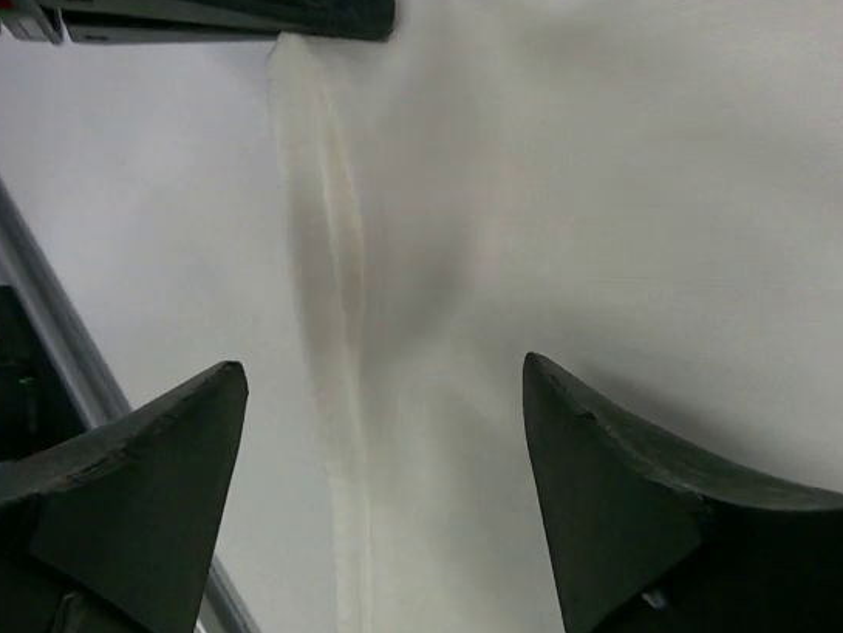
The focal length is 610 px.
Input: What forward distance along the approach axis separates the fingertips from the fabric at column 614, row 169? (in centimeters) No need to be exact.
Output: 5 centimeters
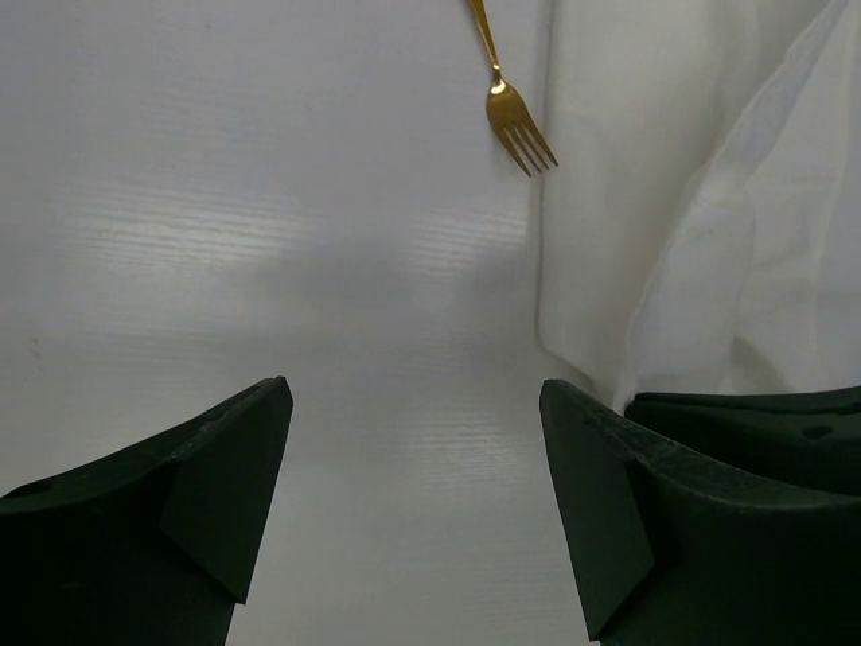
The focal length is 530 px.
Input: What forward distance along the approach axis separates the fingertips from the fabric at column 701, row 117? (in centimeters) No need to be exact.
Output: 23 centimeters
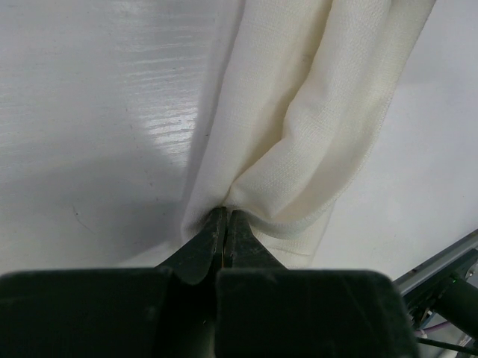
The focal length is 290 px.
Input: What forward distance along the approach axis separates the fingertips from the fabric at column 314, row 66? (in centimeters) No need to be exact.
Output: 4 centimeters
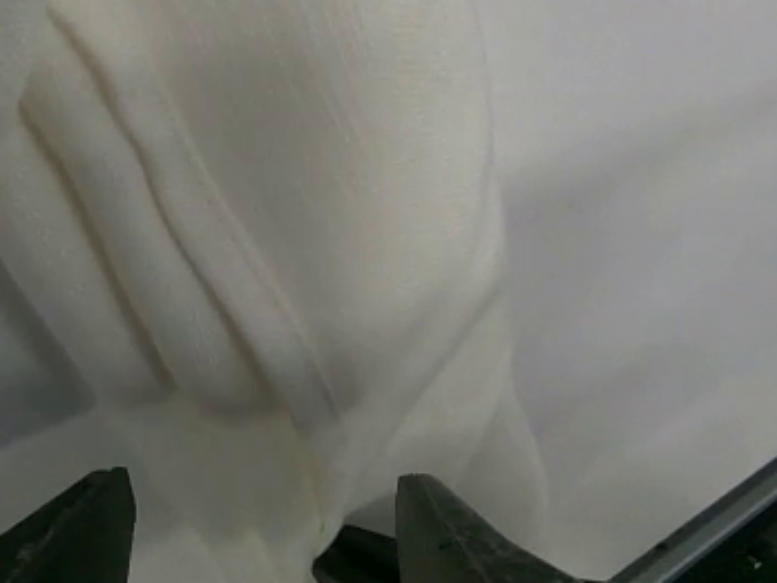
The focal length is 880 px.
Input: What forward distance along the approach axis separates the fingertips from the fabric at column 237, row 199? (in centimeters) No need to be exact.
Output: 3 centimeters
